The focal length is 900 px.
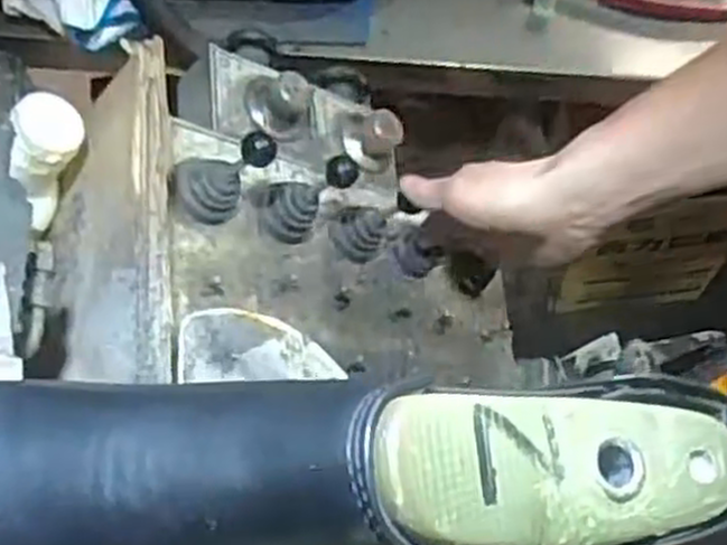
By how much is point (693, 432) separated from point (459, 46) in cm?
65.1

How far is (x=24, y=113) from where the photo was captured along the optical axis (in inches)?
22.60

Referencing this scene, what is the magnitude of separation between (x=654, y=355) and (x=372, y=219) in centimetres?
22.8

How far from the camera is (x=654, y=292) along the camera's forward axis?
4.788 ft

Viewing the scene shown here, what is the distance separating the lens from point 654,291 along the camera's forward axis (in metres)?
1.459

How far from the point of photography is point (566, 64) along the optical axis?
0.811 meters

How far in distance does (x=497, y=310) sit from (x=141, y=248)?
33.8 centimetres

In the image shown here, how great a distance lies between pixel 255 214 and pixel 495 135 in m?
0.512

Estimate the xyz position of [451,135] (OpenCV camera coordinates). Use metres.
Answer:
(0.105, -0.153, 1.057)

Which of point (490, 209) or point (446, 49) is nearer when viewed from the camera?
point (490, 209)

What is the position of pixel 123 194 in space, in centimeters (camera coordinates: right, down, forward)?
(-13.7, -4.3, 54.7)

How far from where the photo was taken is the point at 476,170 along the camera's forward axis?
0.562 m

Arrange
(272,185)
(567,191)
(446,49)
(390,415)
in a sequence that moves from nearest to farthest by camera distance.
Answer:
(390,415)
(567,191)
(272,185)
(446,49)

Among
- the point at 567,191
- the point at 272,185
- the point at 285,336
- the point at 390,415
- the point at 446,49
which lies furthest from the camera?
the point at 446,49

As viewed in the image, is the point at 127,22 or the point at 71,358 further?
the point at 127,22

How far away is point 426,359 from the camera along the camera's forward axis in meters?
0.687

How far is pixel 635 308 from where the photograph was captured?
1466 millimetres

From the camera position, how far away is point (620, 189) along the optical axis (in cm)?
51.7

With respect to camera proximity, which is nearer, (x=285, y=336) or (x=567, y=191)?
(x=285, y=336)

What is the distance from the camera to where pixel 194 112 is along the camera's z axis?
0.723 meters

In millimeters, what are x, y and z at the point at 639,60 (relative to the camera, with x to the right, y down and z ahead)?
(246, -184, 808)

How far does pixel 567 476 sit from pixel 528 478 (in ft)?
0.037

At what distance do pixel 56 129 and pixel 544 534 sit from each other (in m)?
0.469
